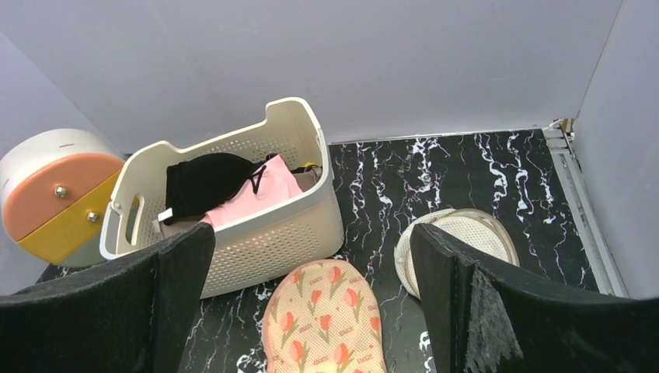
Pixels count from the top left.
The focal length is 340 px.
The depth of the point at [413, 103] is 0.727 m.
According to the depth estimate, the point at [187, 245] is 0.118 m from the camera.
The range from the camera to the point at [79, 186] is 0.611 m.
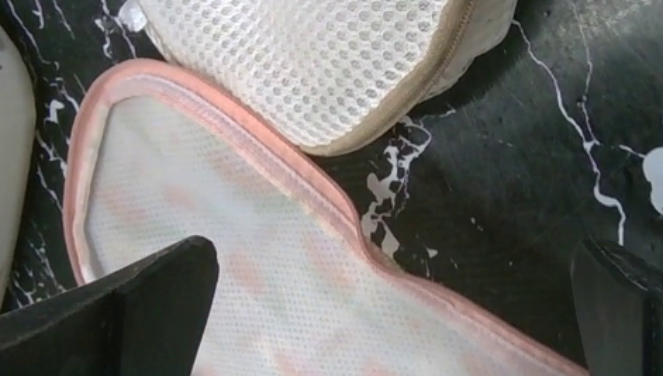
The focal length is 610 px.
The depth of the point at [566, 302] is 0.189 m.
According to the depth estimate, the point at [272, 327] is 0.280 m from the camera.
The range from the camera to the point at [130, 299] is 0.109 m.
